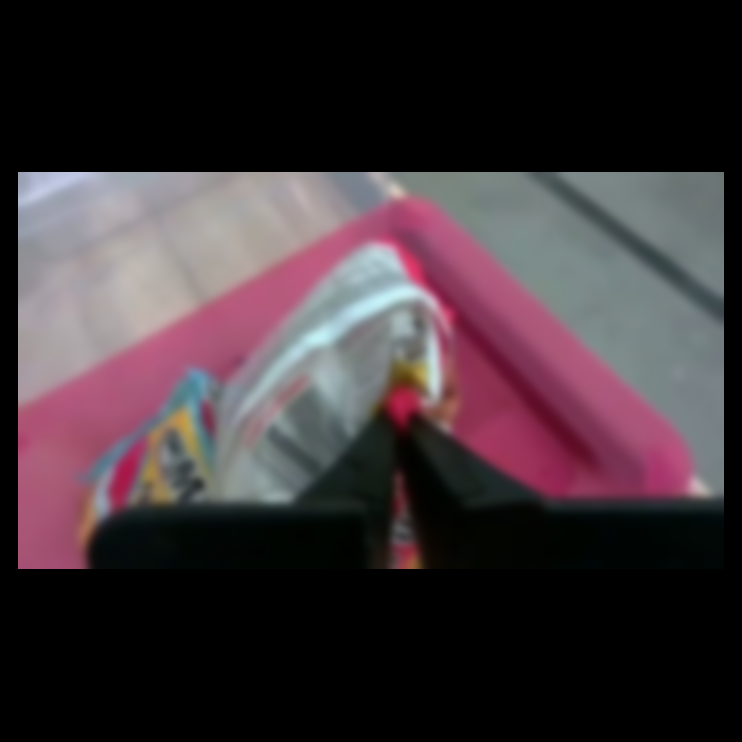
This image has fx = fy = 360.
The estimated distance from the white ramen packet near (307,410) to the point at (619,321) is 1284 mm.
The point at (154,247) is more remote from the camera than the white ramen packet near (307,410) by 180 mm.
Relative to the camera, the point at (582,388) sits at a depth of 183 mm.
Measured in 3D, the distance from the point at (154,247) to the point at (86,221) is 74 mm.
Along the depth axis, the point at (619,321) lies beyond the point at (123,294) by 841 mm.
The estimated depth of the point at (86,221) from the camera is 299 mm.
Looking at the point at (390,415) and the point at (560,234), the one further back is the point at (560,234).
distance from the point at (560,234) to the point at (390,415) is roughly 1403 mm
